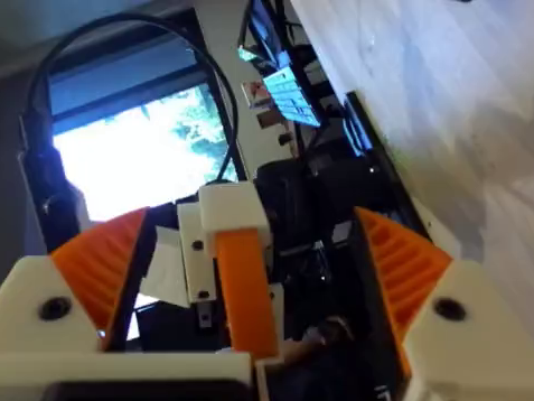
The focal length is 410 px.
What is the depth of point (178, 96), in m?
2.916
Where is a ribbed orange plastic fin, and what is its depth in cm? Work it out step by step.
Position in the image: (412, 262)
Opposite edges: (381, 291), (443, 272)
Span in pixels = sqrt((443 - 381)^2 + (291 - 272)^2) = 65 px
Physical span ≈ 2.0 cm
Depth = focal length * physical span / span in pixels = 410 * 2.0 / 65 = 12.6 cm
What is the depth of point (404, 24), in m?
0.282
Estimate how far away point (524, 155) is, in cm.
20.1
